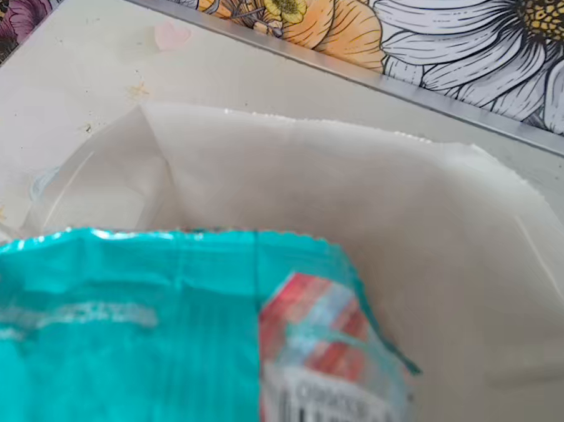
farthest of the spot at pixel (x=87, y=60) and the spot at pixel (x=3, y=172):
The spot at pixel (x=87, y=60)
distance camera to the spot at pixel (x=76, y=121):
470 mm
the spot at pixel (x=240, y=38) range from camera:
544 mm
